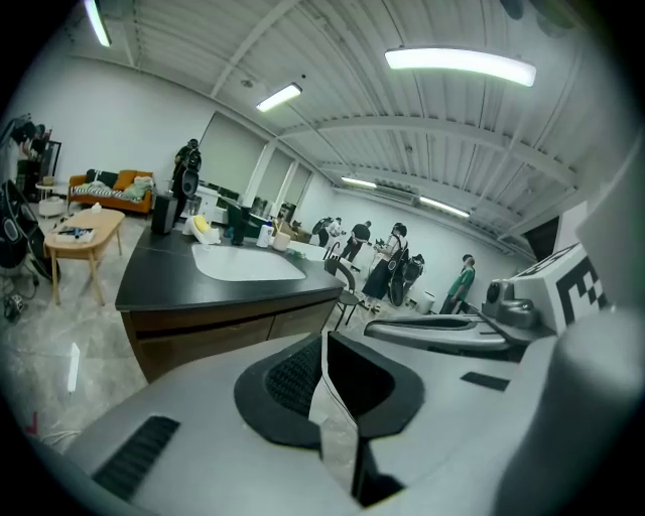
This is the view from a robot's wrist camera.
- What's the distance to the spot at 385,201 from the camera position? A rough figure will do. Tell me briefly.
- The camera sees the spot at 385,201 at a depth of 166in.
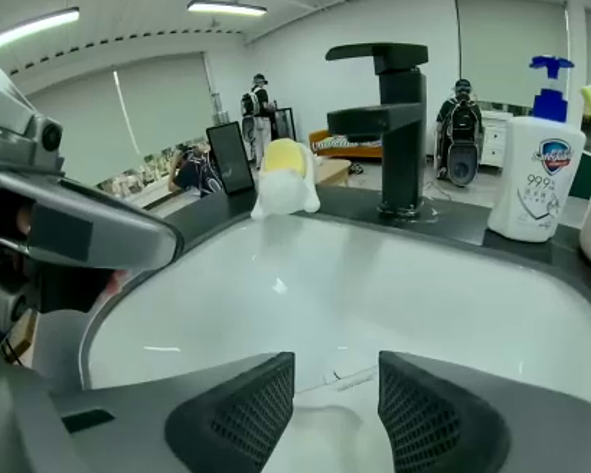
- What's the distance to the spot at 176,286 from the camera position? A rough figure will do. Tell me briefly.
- The camera sees the spot at 176,286 at a depth of 11in.
